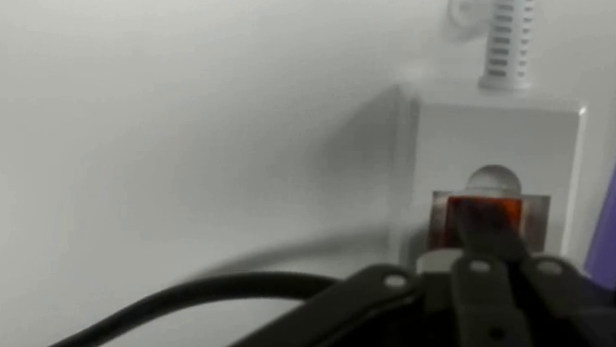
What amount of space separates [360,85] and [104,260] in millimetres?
106

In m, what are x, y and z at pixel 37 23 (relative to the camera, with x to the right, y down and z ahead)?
(-0.082, -0.046, 0.198)

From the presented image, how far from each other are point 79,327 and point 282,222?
8.2 cm

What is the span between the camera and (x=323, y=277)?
0.205 meters

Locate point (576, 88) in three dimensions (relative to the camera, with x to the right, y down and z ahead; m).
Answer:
(0.088, -0.028, 0.193)

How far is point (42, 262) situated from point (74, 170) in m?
0.036

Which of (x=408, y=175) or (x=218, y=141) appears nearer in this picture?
(x=408, y=175)

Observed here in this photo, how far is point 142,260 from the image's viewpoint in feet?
0.713

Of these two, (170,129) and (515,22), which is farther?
(170,129)

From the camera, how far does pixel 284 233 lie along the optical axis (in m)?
0.211

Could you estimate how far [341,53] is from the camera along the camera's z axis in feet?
0.636

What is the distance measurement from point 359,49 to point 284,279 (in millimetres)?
80

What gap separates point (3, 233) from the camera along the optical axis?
218 mm

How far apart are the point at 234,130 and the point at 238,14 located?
0.037 meters

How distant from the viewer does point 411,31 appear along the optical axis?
19.0 cm

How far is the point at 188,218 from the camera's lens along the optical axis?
0.212 m

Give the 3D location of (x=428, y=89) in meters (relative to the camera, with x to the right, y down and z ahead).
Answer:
(0.035, -0.025, 0.176)

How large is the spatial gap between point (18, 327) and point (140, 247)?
2.12 inches

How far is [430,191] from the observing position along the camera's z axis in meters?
0.167

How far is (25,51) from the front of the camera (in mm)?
201

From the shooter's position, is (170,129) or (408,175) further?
(170,129)
